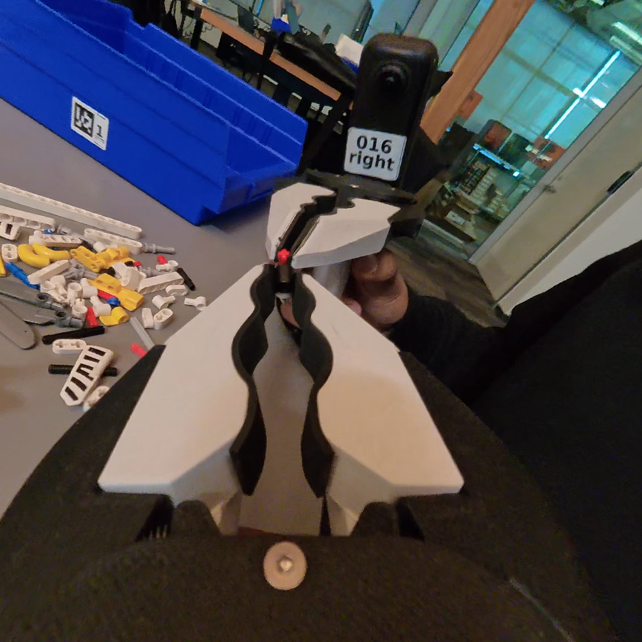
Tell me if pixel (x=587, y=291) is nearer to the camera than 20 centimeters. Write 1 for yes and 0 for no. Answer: 0
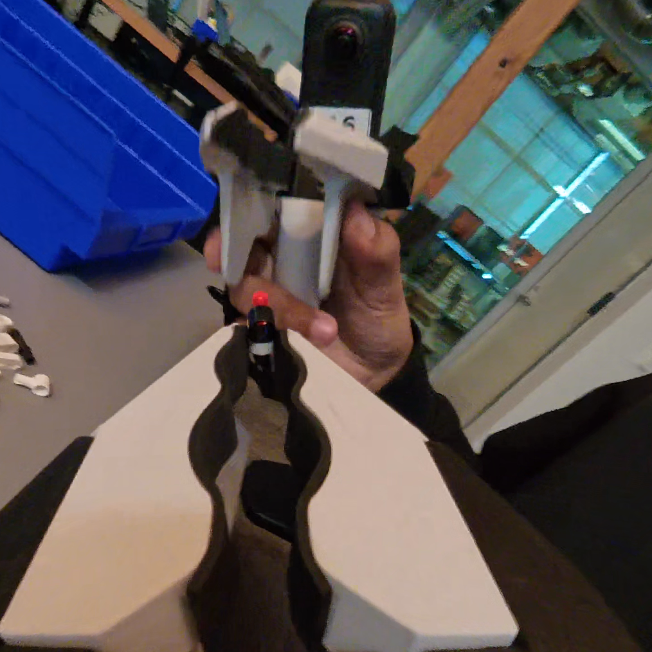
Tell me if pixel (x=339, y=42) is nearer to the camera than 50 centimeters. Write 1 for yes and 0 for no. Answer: 1
